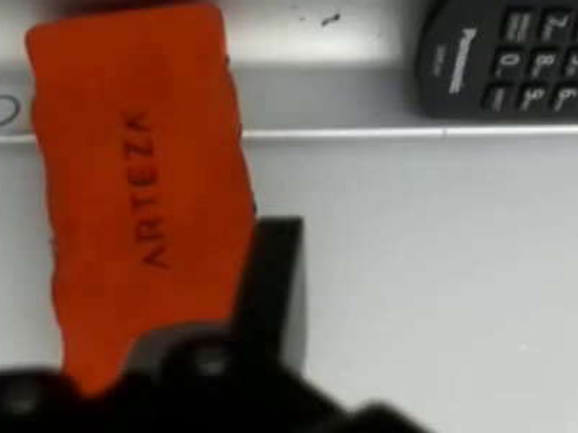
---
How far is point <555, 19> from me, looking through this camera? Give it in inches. 11.3 in
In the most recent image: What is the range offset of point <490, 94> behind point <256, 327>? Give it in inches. 7.3 in
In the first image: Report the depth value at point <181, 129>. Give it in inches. 10.5 in
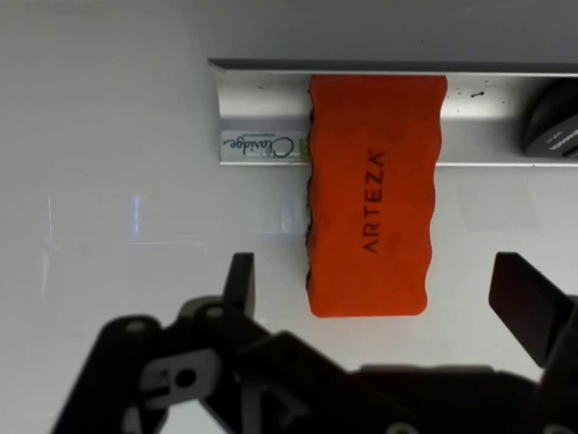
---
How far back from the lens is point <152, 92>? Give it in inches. 9.5 in
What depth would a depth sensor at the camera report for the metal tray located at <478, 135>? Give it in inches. 9.1 in
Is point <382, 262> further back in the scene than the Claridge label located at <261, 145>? No
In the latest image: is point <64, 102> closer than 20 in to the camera Yes
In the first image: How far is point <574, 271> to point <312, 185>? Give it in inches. 3.8 in
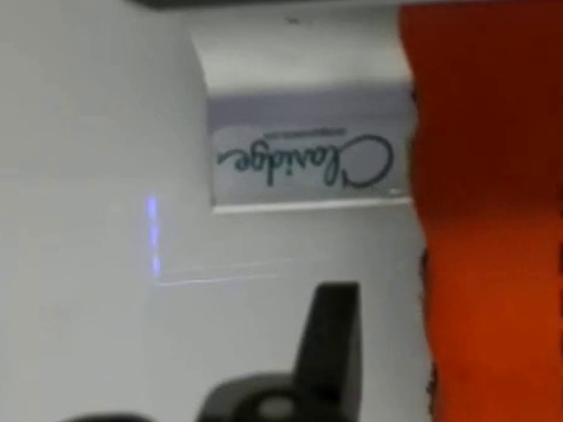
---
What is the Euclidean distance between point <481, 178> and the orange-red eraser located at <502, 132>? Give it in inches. 0.3 in
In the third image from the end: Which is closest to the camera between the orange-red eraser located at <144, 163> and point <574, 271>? The orange-red eraser located at <144, 163>
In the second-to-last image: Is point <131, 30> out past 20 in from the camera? No
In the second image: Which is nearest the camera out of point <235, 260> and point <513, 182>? Point <235, 260>
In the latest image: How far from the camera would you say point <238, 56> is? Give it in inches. 7.4 in
